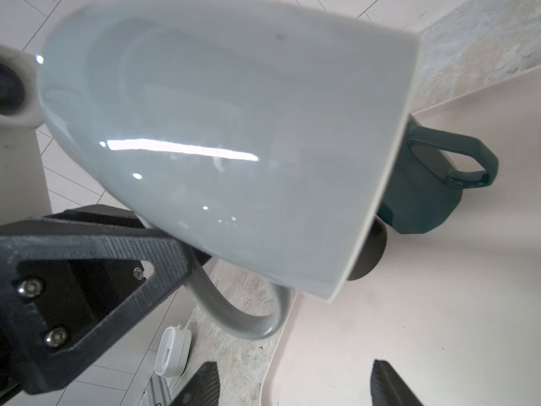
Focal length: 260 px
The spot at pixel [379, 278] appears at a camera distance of 266 mm.
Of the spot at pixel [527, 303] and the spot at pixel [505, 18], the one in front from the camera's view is the spot at pixel [527, 303].
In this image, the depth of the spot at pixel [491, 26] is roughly 315 mm.
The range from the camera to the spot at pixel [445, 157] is 223 mm.
